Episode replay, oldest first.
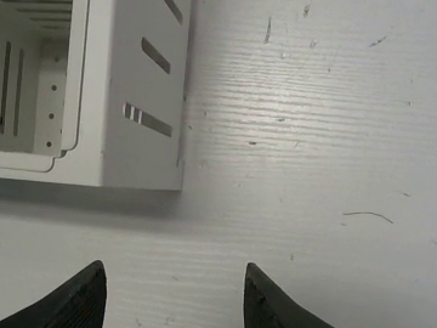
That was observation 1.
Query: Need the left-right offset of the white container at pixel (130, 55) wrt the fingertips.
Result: Looks like 2.0 centimeters left.
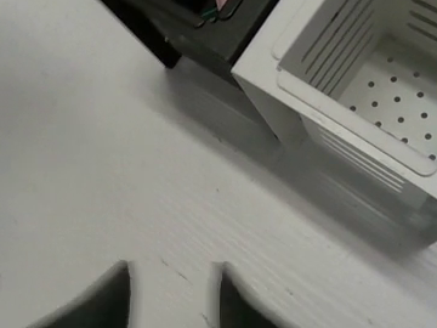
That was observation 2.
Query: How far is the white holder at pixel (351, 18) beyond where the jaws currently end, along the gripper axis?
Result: 12.7 centimeters more.
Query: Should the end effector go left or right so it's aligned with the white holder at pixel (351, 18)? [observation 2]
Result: Right for the white holder at pixel (351, 18).
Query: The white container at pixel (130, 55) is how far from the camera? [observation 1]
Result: 19.3 centimeters, roughly.
